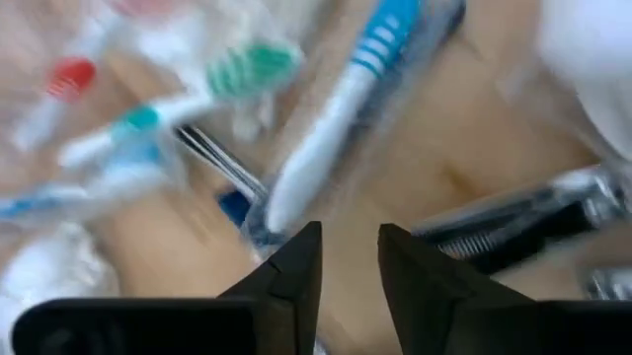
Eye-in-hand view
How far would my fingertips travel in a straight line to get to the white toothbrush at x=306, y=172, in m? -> 0.026 metres.
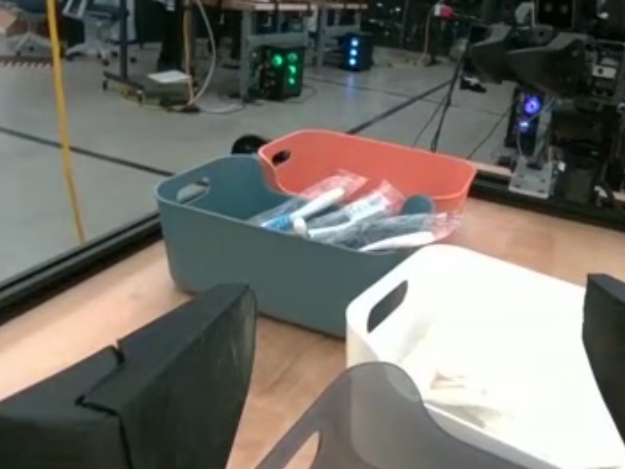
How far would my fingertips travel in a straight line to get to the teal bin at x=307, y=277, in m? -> 0.289 metres.
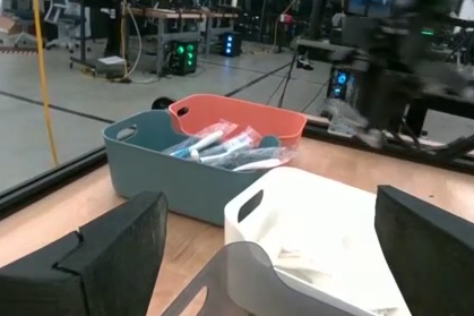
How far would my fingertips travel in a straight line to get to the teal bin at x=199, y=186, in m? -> 0.288 metres.
